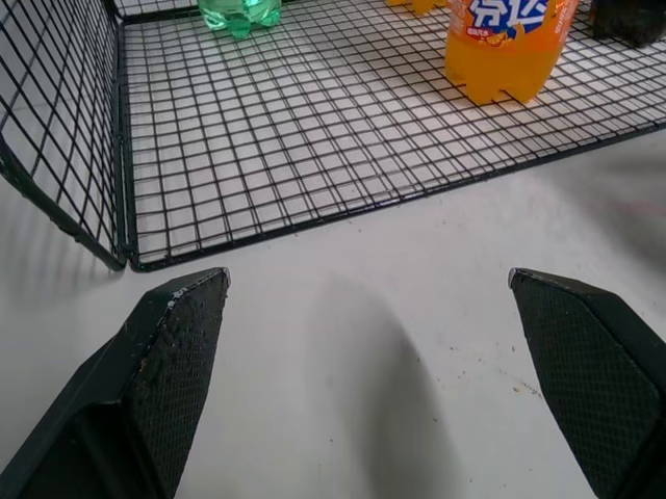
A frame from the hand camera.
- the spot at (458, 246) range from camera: 16.6 cm
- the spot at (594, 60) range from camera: 26.6 cm
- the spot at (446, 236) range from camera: 17.0 cm
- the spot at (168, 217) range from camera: 18.2 cm
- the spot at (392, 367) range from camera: 13.3 cm
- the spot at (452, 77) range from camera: 24.0 cm
